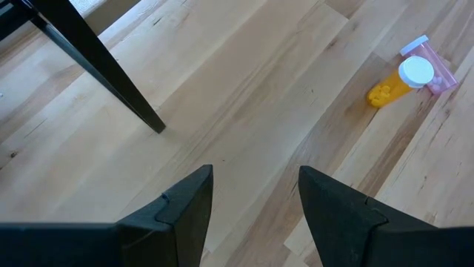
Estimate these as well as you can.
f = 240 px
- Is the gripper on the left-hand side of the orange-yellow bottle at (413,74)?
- yes
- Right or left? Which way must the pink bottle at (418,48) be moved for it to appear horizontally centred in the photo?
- left
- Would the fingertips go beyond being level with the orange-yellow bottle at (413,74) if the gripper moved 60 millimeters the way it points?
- no
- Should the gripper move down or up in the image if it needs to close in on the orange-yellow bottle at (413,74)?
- up
